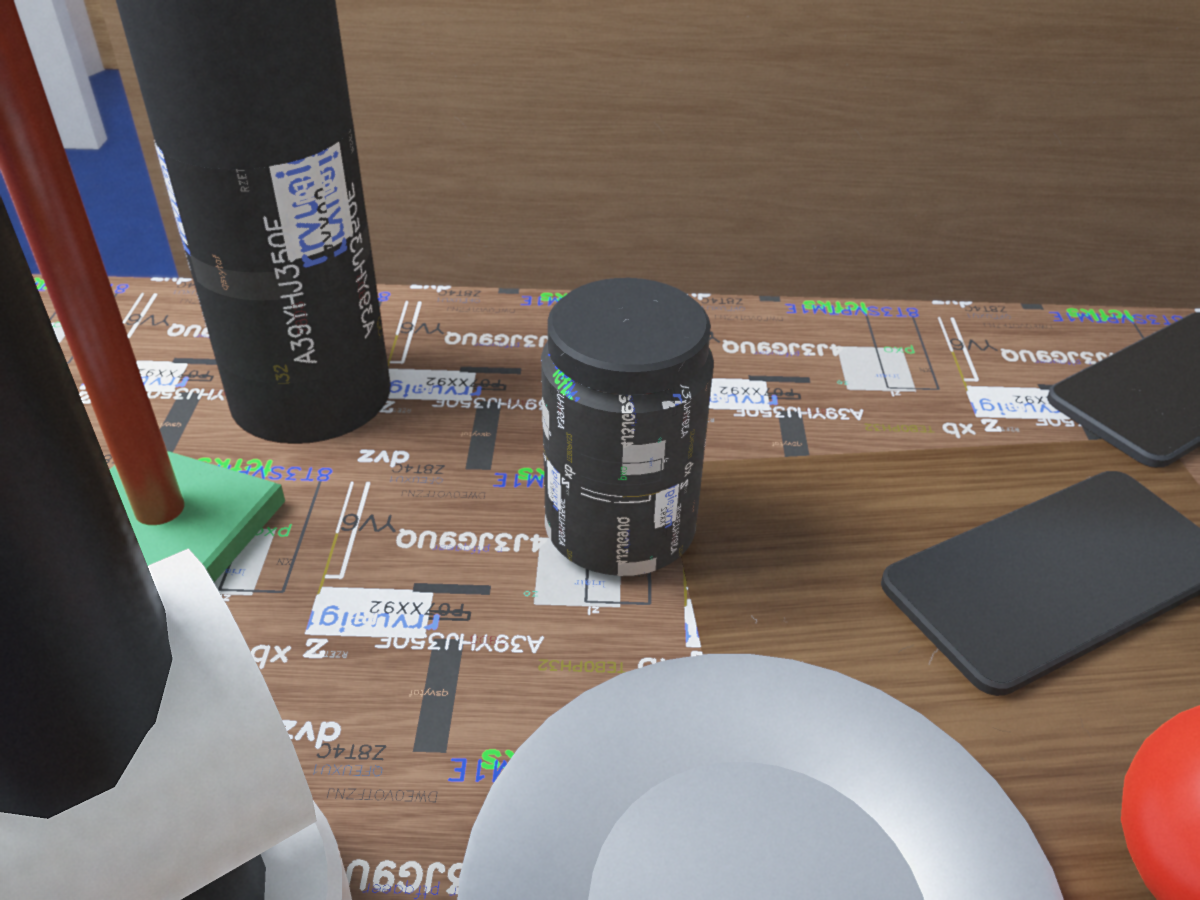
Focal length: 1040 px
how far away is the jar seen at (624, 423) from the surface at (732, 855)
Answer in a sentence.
The distance separating the surface at (732, 855) and the jar seen at (624, 423) is roughly 0.165 metres.

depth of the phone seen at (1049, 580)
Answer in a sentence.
The camera sees the phone seen at (1049, 580) at a depth of 0.472 metres.

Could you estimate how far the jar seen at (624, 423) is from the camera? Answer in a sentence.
The z-distance from the camera to the jar seen at (624, 423) is 0.414 metres.

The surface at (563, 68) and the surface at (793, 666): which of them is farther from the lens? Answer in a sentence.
Comparing how far the surface at (563, 68) and the surface at (793, 666) are from the camera, the farther is the surface at (563, 68).

